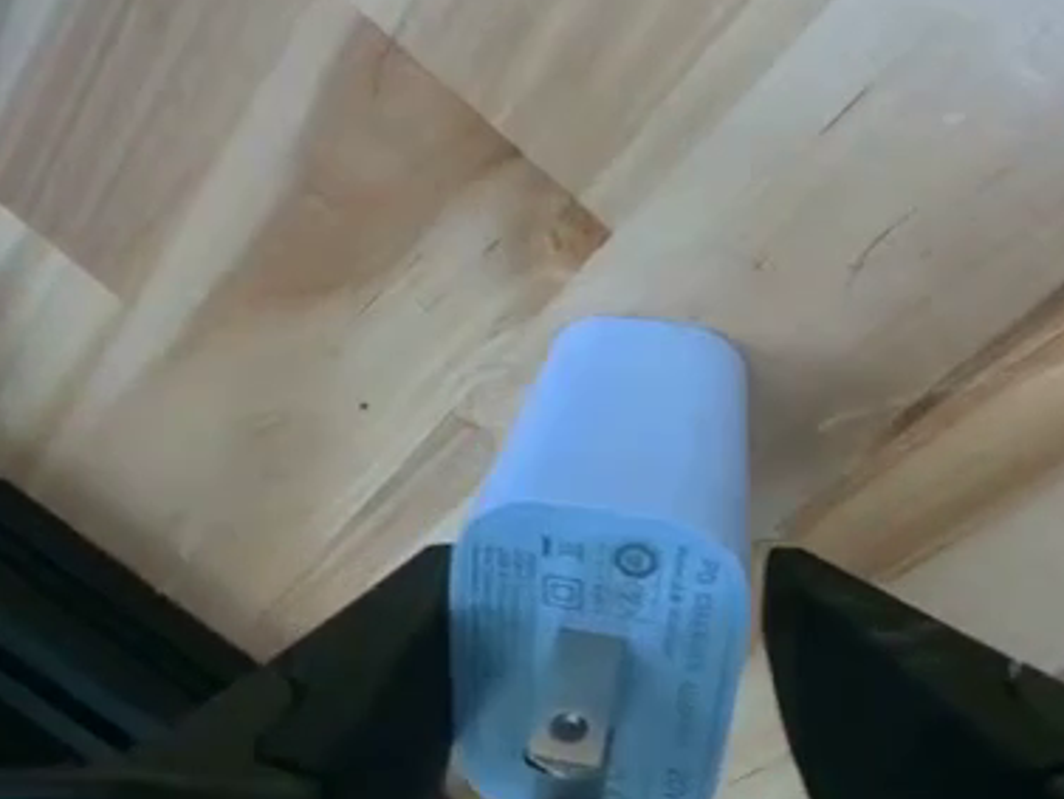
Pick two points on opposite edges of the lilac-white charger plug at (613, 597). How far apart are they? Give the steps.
True size ≈ 2.7 cm
Edge pixels: (450, 597), (746, 597)
Size in pixels = 746 − 450 = 296 px
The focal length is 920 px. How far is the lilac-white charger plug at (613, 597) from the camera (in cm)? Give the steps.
Depth = focal length × true size ÷ size in pixels = 920 × 2.7 ÷ 296 = 8.4 cm
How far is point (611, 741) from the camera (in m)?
0.08
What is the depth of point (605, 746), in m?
0.08
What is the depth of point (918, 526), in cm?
12.0
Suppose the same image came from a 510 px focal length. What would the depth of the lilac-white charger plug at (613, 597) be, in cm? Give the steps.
Depth = focal length × true size ÷ size in pixels = 510 × 2.7 ÷ 296 = 4.7 cm
